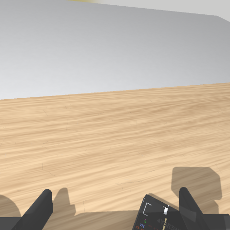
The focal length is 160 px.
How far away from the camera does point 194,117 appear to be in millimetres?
253

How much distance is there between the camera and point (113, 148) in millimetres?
200

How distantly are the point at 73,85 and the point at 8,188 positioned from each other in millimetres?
1488

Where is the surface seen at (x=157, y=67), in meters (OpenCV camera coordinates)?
(0.536, -0.599, 2.029)

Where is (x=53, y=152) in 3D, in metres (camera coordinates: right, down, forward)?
(-0.068, 0.041, 0.189)

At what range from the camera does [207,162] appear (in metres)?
0.198

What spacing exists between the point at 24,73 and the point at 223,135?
1.778 meters

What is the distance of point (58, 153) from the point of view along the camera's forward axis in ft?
0.618

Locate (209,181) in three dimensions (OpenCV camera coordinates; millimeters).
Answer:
(109, 76, 180)

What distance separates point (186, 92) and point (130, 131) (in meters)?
0.152

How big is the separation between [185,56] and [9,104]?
2581 millimetres

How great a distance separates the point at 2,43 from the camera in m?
1.994

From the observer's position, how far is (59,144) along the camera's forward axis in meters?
0.197

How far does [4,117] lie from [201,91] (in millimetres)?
324

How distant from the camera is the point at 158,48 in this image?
8.019 feet

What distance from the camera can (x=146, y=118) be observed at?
0.790 feet

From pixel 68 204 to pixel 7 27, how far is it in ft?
9.367

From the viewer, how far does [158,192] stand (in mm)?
167
